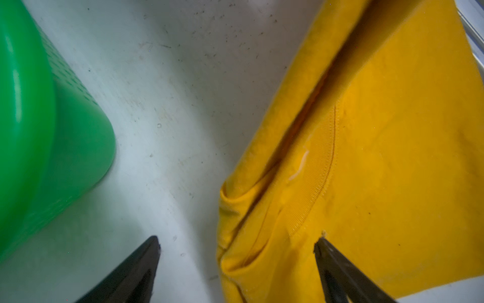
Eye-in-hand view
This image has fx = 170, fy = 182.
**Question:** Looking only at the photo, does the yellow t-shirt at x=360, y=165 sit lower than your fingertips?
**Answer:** no

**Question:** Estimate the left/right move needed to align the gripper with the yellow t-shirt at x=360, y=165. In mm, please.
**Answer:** 97 millimetres to the right

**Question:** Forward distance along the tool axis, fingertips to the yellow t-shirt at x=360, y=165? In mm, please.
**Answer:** 53 millimetres

